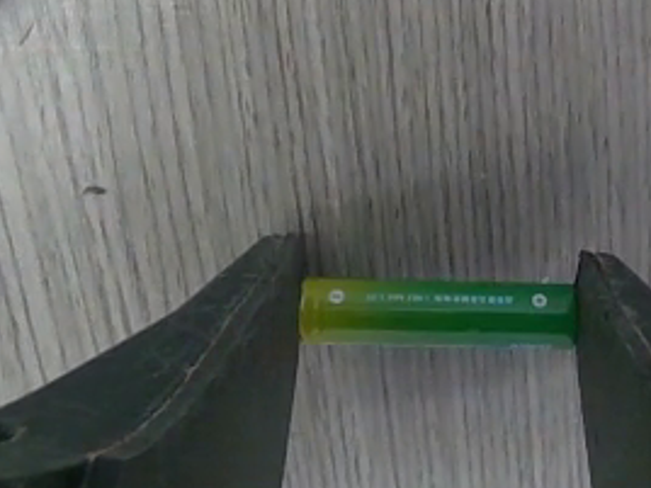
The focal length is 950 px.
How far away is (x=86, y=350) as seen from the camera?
15.9cm

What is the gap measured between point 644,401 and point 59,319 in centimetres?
9.7

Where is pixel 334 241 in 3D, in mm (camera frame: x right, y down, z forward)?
(2, -1, 154)

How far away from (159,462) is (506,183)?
87 millimetres

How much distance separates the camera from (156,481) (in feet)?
0.260

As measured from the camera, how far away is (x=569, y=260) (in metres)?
0.158

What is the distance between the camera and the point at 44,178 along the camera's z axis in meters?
0.147

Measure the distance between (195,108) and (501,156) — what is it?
0.048 metres

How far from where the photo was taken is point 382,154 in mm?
148

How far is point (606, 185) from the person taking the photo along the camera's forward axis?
0.500 feet

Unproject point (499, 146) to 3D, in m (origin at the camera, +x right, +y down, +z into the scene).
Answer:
(0.028, -0.015, 0.149)

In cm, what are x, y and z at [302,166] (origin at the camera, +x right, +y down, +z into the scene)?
(-0.3, -1.2, 14.8)

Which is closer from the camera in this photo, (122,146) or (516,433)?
(122,146)

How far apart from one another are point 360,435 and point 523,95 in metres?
0.065

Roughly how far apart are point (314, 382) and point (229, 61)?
5.6 centimetres

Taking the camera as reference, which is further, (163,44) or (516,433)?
(516,433)

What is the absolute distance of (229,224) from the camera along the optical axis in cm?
15.1

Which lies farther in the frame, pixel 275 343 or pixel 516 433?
pixel 516 433

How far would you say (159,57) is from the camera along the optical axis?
5.53 inches

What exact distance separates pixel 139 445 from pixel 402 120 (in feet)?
0.269

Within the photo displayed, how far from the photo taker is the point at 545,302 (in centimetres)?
14.2
